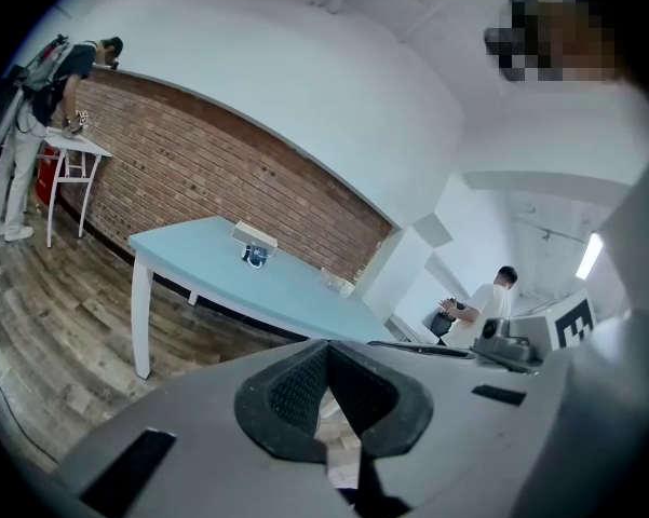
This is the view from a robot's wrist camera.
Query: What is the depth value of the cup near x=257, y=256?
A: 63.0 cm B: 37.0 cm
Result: A
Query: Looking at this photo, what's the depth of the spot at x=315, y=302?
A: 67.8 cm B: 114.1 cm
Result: A
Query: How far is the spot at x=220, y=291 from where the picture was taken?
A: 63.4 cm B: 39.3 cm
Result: B
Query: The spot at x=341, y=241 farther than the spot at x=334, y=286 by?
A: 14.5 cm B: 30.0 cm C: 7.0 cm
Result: B
